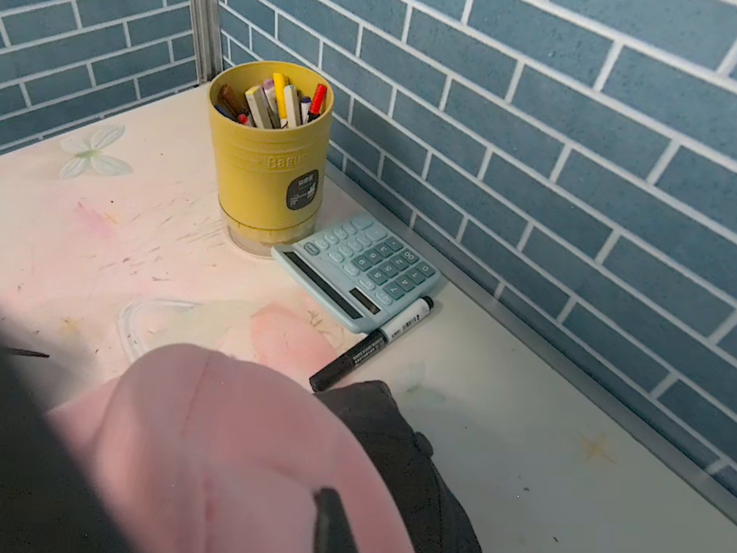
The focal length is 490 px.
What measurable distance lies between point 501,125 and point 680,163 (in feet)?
0.448

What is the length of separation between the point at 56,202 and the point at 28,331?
0.170 metres

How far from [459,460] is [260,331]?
19.7 centimetres

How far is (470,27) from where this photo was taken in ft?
1.406

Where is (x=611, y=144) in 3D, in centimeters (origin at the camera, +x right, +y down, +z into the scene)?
(18.0, -9.6, 39.8)

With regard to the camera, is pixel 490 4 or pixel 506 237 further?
pixel 506 237

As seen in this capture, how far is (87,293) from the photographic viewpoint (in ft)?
1.499

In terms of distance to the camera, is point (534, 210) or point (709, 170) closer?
point (709, 170)

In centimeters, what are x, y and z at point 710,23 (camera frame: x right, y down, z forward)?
(20.5, -14.6, 32.3)

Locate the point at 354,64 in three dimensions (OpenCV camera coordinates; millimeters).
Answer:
(-17, -224, 545)

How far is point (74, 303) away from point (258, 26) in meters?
0.418

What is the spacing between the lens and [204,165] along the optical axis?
1.965ft

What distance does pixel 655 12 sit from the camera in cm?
33.7

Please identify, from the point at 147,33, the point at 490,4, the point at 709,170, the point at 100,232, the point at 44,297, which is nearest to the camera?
the point at 709,170

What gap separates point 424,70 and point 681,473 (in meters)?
0.394

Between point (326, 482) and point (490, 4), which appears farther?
point (490, 4)

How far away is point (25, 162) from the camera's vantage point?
21.80 inches

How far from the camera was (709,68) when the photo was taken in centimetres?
33.4

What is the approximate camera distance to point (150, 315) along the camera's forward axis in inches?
17.92

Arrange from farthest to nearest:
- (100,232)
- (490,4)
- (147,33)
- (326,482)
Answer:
(147,33), (100,232), (490,4), (326,482)

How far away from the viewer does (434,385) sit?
18.36 inches

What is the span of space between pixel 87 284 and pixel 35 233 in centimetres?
10.1

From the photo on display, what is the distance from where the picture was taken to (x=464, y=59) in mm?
448
